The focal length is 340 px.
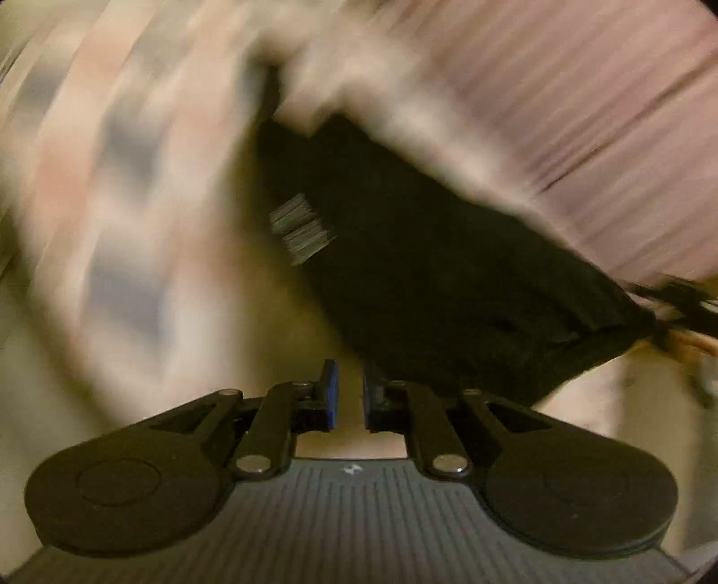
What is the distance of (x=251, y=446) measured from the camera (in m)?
0.067

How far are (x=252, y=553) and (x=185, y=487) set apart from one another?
20 millimetres

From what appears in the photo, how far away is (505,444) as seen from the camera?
0.209 feet

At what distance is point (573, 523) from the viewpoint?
3.7 centimetres

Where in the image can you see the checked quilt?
(112, 202)

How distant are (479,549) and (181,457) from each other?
5.9 cm

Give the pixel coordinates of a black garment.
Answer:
(448,269)

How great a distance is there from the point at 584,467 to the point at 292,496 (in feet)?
0.194

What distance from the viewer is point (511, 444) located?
0.063 metres

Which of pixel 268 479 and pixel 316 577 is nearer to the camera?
pixel 316 577

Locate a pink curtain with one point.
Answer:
(583, 112)

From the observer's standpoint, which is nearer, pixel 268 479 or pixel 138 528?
pixel 138 528

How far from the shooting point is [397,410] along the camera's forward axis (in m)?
0.096

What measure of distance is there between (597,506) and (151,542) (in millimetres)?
76

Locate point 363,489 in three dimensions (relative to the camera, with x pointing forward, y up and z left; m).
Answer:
(0.055, -0.037, -0.002)

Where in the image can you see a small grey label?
(300,229)

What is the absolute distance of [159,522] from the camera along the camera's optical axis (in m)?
0.039

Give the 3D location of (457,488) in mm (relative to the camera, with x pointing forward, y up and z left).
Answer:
(53, -38, -20)

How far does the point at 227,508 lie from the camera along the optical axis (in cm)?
4.7

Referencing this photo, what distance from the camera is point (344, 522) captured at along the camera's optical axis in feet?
0.150
